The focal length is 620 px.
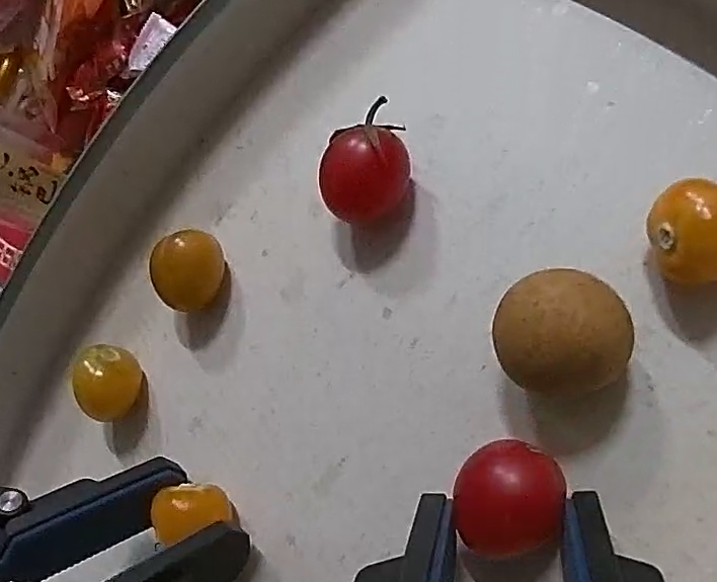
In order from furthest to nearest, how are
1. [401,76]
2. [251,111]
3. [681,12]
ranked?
[251,111] > [401,76] > [681,12]

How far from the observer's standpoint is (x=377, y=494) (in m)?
0.139

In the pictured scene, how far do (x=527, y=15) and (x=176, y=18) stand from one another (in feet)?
1.309

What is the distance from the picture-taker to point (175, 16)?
46.7 centimetres

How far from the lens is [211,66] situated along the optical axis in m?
0.184

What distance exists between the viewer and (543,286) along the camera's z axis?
112 mm

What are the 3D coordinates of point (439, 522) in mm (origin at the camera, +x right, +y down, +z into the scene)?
(13, 41, 105)

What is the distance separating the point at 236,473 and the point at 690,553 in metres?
0.113

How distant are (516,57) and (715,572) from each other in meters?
0.135

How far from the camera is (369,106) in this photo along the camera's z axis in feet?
0.558

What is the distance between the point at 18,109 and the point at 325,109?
495 mm

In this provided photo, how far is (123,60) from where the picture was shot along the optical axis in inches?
18.45

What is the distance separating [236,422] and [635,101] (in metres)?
0.130

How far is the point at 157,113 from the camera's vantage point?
0.182m

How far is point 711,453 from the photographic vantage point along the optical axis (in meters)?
0.110

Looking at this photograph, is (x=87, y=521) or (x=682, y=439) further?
(x=87, y=521)

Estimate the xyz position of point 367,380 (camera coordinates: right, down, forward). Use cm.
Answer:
(0.2, 2.1, 14.7)

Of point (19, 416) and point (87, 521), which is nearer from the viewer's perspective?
point (87, 521)

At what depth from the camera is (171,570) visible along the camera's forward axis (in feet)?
0.411

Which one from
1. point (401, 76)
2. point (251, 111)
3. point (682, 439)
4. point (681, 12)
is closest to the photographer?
point (682, 439)

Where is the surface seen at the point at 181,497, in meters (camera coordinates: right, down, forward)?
(-0.046, 0.050, 0.146)

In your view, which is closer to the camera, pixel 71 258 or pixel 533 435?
pixel 533 435

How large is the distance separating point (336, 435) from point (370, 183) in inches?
2.35
